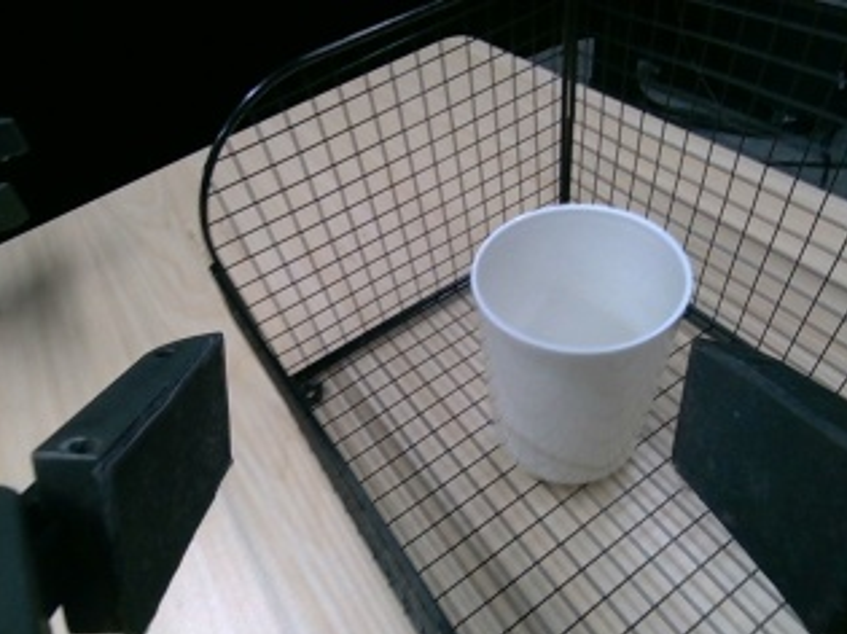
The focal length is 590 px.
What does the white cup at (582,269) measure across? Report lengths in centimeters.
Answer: About 6.5 centimeters.
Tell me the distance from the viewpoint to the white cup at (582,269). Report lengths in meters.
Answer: It's 0.244 meters away.
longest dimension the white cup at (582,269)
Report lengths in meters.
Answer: It comes to about 0.112 meters.
